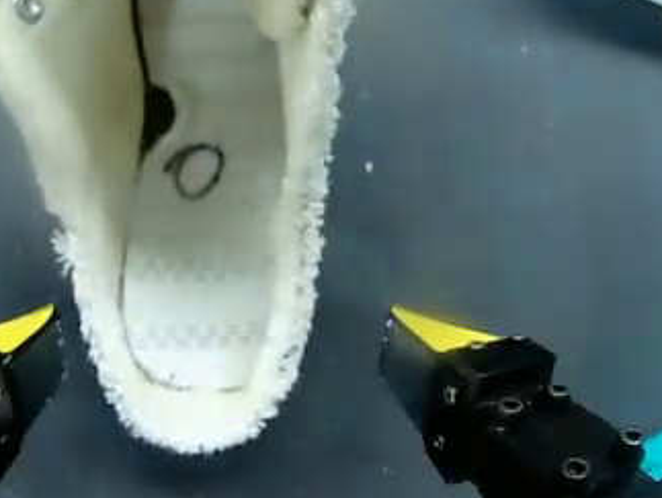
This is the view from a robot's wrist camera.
Distance from camera to the shoe at 187,91: does it exceed 20cm? Answer yes or no. -> no
Looking at this photo, is the surface at 376,376 farther from the camera than the surface at 93,60? Answer yes or no. -> yes
Farther one, the surface at 19,54 or the surface at 169,337? -> the surface at 169,337
How far from the camera would you say the surface at 105,302 is? (in cm) Round it. -> around 11cm
Work out whether the surface at 144,259 or the surface at 544,185 is the more distant one. -> the surface at 544,185
Length of the straight line joining the surface at 544,185 and the shoe at 187,91? (in cm) Round it. -> around 18cm
